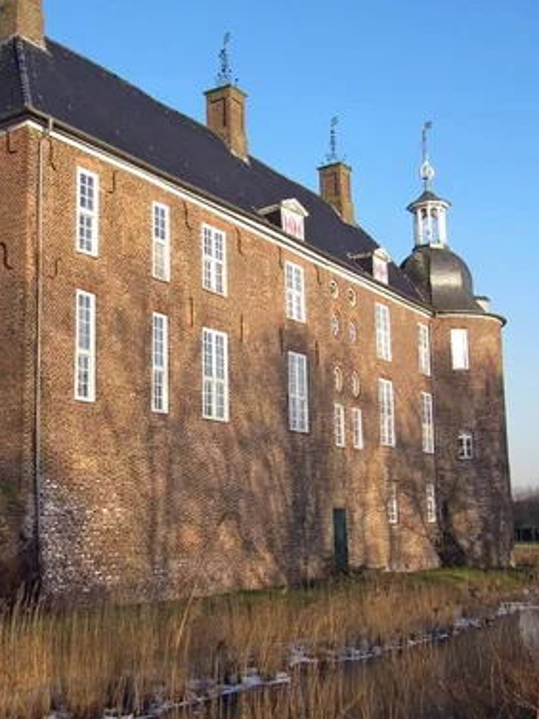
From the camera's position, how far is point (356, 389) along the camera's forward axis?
3027 cm

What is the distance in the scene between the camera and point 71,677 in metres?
8.80

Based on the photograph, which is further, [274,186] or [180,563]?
[274,186]

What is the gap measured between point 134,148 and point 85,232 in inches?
126

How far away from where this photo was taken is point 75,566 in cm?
1733

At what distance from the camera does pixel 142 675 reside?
919 cm

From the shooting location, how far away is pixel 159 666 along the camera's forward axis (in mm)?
9789

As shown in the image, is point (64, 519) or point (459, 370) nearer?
point (64, 519)

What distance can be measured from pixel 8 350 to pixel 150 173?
219 inches

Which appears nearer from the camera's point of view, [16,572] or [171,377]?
[16,572]

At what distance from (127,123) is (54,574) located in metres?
11.0

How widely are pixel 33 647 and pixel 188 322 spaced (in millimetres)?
13401

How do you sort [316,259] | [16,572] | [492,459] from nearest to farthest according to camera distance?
[16,572], [316,259], [492,459]

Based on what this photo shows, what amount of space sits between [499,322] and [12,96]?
24161 millimetres

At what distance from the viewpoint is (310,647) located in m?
11.3

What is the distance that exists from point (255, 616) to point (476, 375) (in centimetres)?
2660

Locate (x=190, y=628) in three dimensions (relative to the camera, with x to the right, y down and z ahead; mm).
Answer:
(-910, 3080, 11079)

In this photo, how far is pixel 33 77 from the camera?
787 inches

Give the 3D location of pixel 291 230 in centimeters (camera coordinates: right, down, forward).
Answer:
(60, -359, 2724)

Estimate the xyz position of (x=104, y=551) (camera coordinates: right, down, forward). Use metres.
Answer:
(-3.11, 3.61, 18.10)

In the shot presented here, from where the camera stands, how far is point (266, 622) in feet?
38.8

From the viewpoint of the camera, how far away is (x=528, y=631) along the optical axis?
10.6 meters

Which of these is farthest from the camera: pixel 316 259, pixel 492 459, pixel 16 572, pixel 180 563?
pixel 492 459
